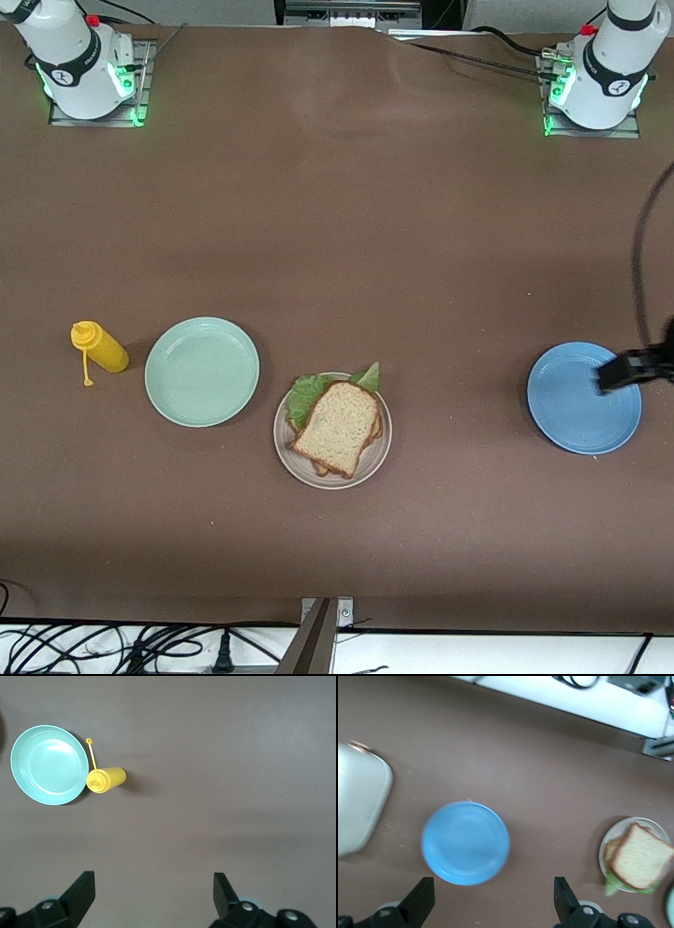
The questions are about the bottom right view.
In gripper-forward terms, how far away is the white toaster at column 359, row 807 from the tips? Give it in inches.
8.6 inches
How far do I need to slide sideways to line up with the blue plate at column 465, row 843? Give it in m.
0.093 meters left
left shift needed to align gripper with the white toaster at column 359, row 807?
Yep
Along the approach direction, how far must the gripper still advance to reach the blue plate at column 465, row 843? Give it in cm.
32.2 centimeters
